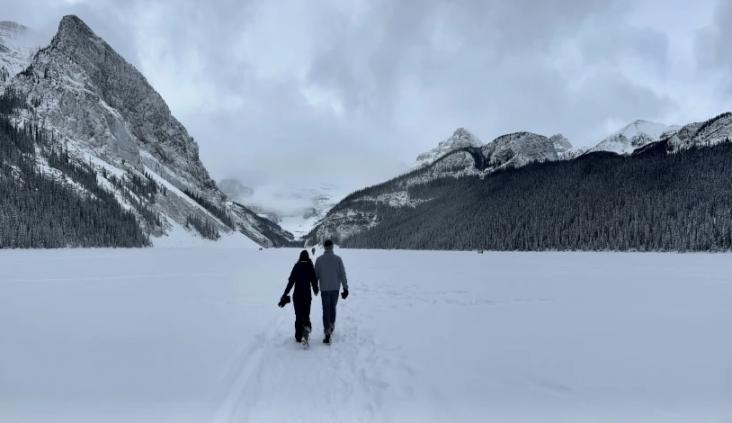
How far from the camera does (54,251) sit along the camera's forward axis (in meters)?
63.0

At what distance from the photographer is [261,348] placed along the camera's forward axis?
838 centimetres

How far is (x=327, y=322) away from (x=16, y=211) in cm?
9821

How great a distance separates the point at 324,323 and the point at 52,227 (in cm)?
9808

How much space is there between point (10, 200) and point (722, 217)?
17017cm

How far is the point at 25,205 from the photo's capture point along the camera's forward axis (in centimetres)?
7402

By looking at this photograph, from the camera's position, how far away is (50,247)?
2858 inches

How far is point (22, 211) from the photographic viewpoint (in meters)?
71.5

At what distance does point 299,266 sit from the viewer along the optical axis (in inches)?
359

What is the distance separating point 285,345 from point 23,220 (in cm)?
9603

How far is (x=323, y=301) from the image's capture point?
926 centimetres

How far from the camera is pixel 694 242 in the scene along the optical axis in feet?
254

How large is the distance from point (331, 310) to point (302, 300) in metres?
1.05

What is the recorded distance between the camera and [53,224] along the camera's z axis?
7526 cm

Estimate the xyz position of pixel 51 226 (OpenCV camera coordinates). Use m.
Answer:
(-74.31, 3.52, 74.82)

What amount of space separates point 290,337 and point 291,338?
106 millimetres

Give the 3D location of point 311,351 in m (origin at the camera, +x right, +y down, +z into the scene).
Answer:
(-1.43, 3.66, 8.37)

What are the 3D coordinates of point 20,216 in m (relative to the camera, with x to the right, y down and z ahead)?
(-76.75, 1.11, 70.17)
